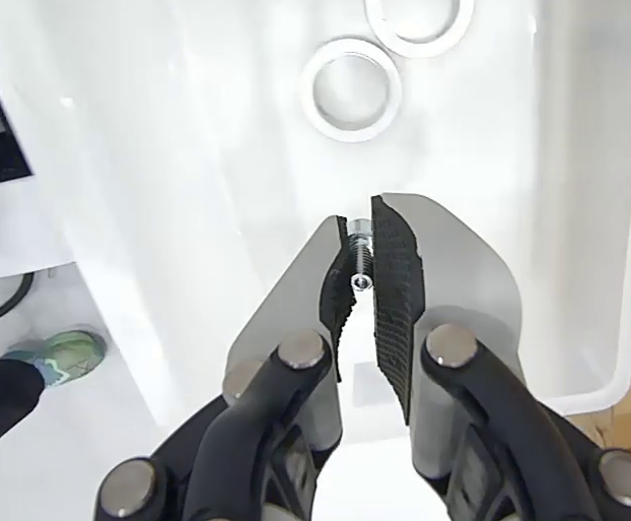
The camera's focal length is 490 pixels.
I'm trying to tell which is farther from the camera, the spot at (x=553, y=78) or the spot at (x=457, y=472).

the spot at (x=553, y=78)

Tell me if the spot at (x=120, y=318) is beyond 0.2 metres from the camera. (Y/N)

Y

Next, the distance between the spot at (x=365, y=204) and the spot at (x=553, y=78).

0.120 metres

